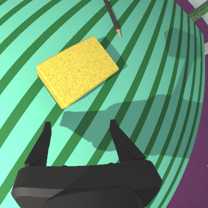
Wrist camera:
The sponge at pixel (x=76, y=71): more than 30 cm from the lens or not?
no
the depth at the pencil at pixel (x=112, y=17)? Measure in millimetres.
271 mm
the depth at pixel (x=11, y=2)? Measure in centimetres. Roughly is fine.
19 cm
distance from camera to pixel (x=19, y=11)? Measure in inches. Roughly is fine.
8 in
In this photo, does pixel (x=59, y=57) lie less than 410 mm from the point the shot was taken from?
yes
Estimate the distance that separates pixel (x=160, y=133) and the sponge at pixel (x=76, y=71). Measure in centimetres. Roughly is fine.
22 cm
